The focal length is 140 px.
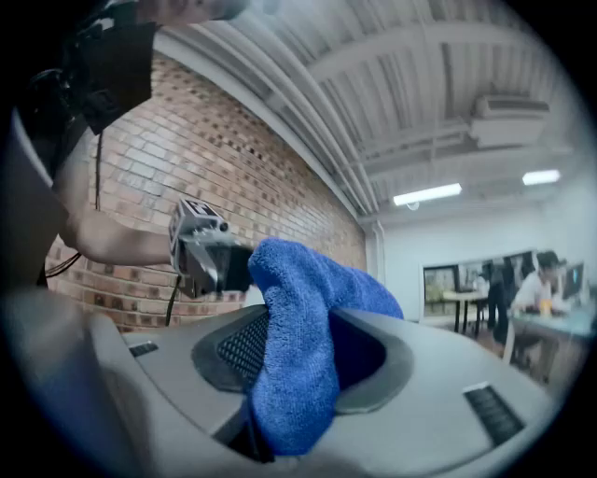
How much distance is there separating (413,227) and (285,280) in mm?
4086

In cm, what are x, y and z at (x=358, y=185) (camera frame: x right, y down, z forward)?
(96.8, -85.0, 210.6)

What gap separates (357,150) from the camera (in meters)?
1.81

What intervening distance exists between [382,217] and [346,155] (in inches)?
73.89

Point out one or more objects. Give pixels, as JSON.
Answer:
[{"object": "cloth", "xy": [299, 345]}]

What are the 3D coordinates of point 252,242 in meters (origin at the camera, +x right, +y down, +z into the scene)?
(-0.292, 0.029, 0.852)

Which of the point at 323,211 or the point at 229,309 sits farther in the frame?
the point at 323,211

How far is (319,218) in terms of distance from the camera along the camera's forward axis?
1628 millimetres

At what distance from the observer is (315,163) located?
1.76 meters

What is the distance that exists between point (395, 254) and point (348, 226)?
1710mm

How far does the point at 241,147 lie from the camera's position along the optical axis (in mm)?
847

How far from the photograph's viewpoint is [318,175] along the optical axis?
1.80m

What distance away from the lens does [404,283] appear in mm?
2827

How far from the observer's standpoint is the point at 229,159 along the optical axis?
0.77 metres

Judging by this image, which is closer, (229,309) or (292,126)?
(229,309)

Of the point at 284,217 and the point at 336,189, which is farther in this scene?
the point at 336,189

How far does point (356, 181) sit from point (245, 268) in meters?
2.25

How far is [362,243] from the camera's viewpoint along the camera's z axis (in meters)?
3.42
